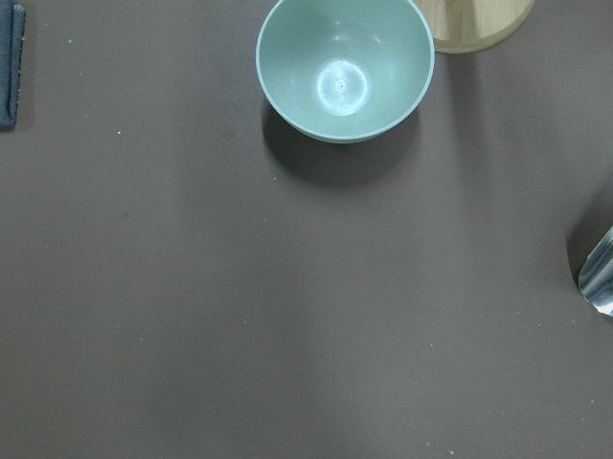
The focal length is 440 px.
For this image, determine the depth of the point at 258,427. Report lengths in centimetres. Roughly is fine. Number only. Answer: 35
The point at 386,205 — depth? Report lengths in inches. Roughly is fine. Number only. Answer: 15
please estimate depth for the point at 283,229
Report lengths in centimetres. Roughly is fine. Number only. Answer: 37
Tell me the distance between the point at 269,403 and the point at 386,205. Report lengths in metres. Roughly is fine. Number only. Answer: 0.19
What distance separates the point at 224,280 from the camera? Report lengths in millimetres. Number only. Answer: 369
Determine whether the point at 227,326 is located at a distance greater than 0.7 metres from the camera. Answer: nope
